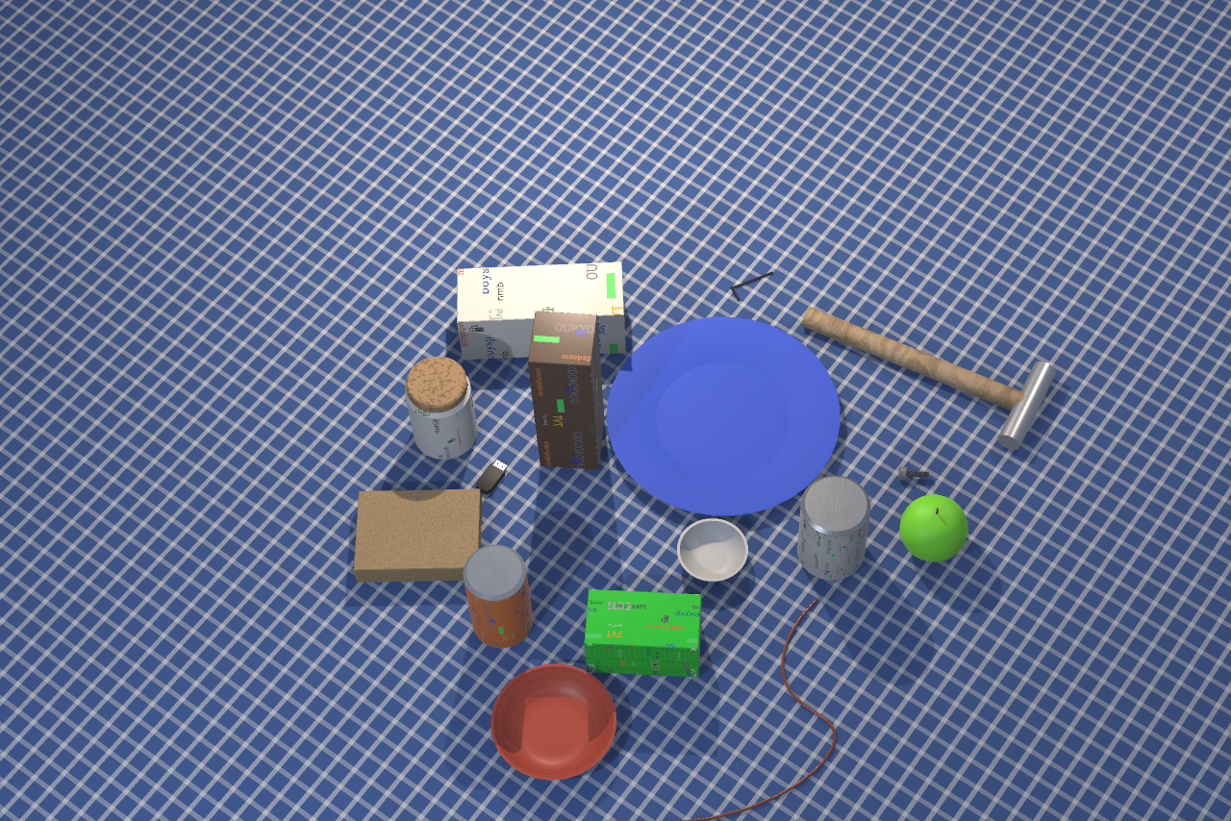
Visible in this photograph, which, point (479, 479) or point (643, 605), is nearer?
point (643, 605)

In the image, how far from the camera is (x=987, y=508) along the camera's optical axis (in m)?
2.485

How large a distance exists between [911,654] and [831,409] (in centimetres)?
31.0

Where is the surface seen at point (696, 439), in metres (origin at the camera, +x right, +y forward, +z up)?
(0.093, 2.538, -0.033)

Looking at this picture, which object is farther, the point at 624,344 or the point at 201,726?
the point at 624,344

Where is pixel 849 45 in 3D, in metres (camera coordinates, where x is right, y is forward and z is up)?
(0.299, 2.842, 0.465)

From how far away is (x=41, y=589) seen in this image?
97.14 inches

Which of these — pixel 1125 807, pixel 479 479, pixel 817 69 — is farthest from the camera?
pixel 817 69

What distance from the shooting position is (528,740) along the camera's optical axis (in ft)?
7.713

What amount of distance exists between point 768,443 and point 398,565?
443mm

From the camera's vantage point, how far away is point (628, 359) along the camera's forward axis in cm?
258.4

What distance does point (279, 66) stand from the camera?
285.2cm

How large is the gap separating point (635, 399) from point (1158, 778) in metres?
0.714

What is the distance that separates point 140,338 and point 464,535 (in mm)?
492

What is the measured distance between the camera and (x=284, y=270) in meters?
2.684

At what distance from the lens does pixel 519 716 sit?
7.755 ft

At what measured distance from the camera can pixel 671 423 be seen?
8.367 feet
